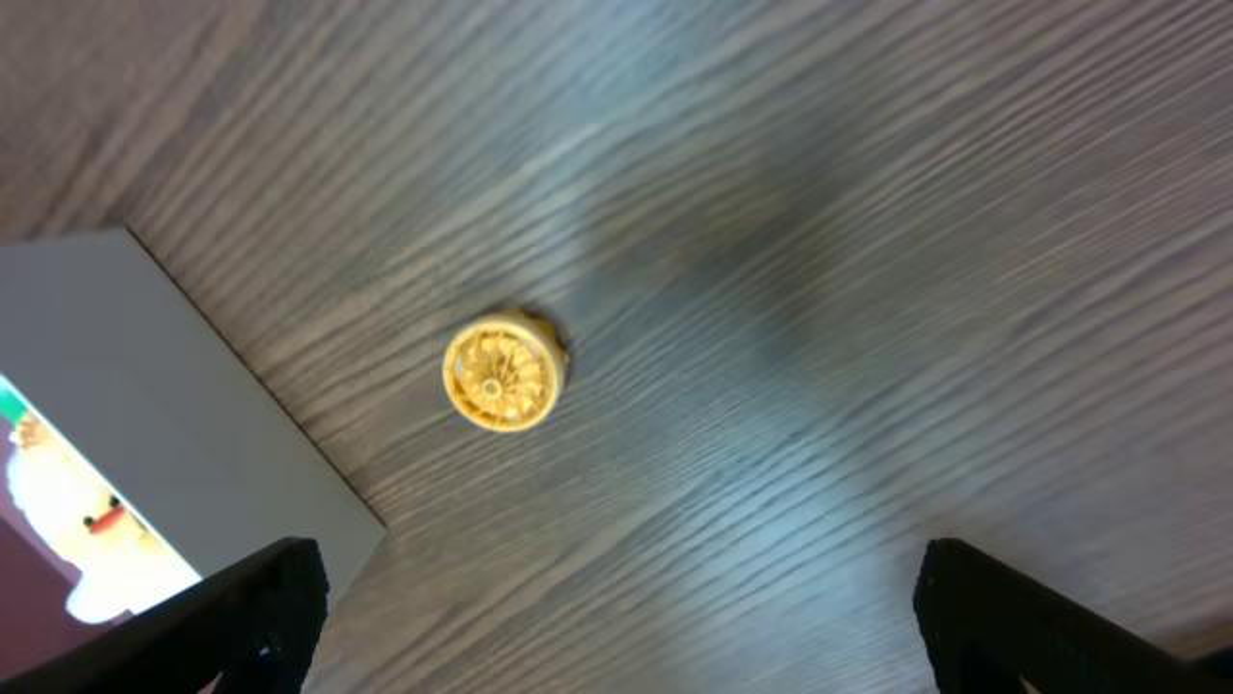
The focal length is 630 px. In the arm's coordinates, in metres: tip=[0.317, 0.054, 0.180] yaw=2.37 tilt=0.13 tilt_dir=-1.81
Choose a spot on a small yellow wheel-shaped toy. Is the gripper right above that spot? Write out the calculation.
Small yellow wheel-shaped toy: at (503, 373)
Where the gripper would land: (642, 291)
Error right in the picture ~ -0.057 m
Error up in the picture ~ -0.032 m
Picture right, in the arm's axes = (cos(yaw), sin(yaw)) = (cos(2.37), sin(2.37)) = (-0.717, 0.697)
Picture up, in the arm's axes = (-sin(yaw), cos(yaw)) = (-0.697, -0.717)
Move = error right * picture right + error up * picture up = -0.057 * (-0.717, 0.697) + (-0.032) * (-0.697, -0.717) = (0.063, -0.017) m
Goal = tip + move = (0.317, 0.054) + (0.063, -0.017) = (0.380, 0.037) m
Length of the move = sqrt(0.063**2 + (-0.017)**2) = 0.065 m
Lined up (within 0.02 m)? 0.065 >= 0.02, so no
